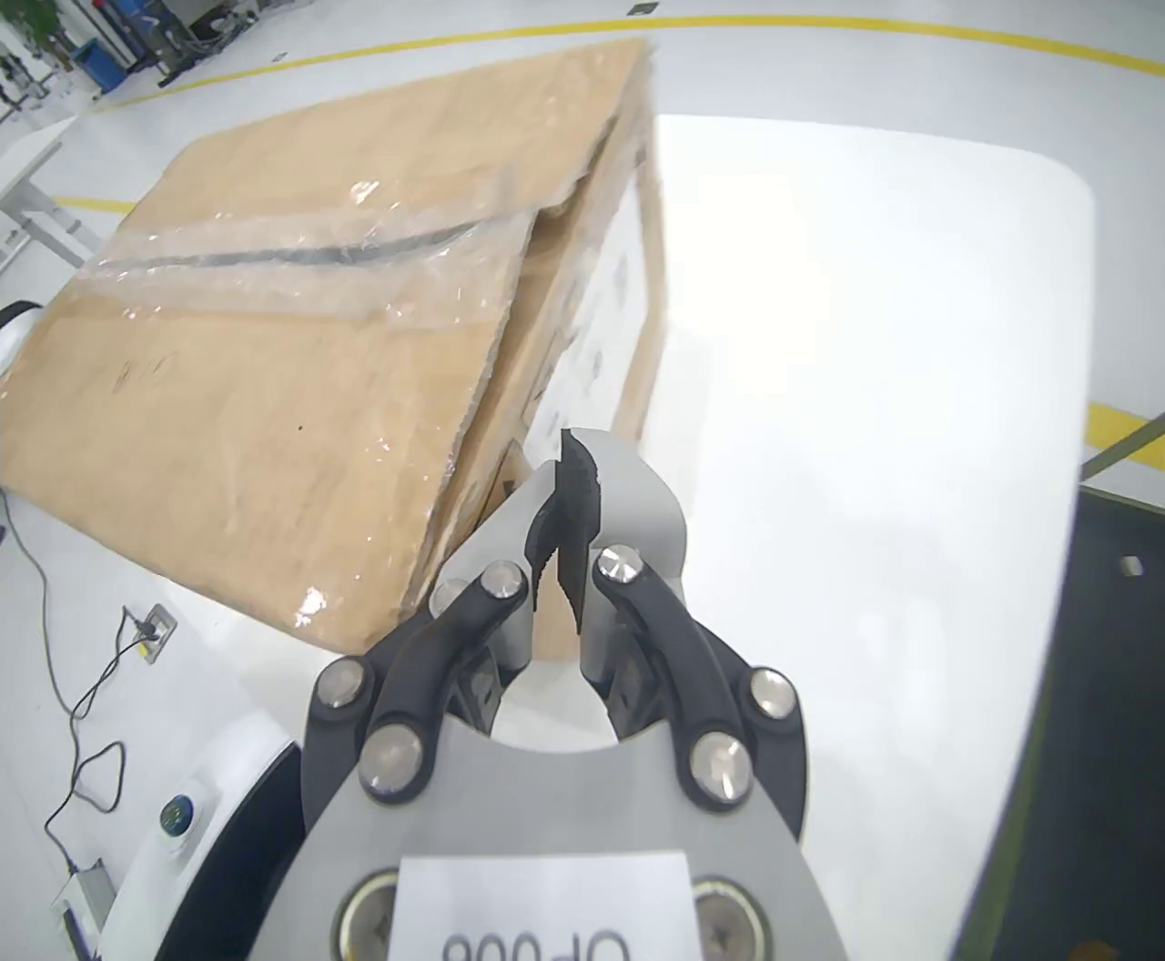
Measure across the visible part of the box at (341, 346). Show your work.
Real size ~ 25.9 cm
Edges: (97, 540), (650, 103)
Size in pixels = sqrt((650 - 97)**2 + (540 - 103)**2) = 705 px
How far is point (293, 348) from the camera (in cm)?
14.5
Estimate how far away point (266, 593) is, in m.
0.108
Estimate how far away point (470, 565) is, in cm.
9.1
